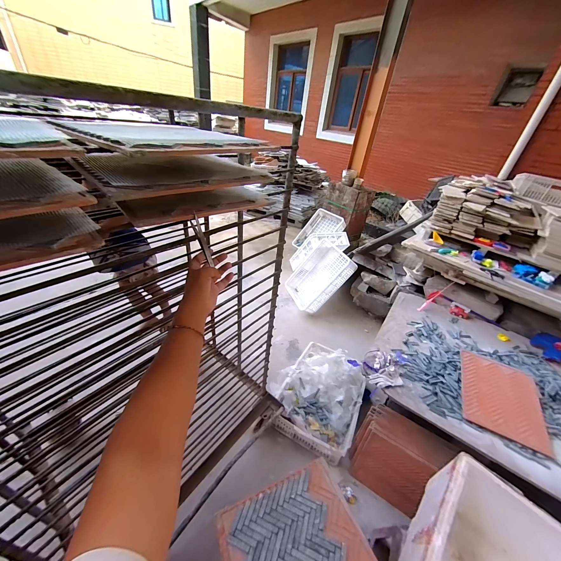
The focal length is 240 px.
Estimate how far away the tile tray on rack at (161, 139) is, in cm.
43.3
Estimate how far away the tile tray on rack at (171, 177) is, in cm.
47.8
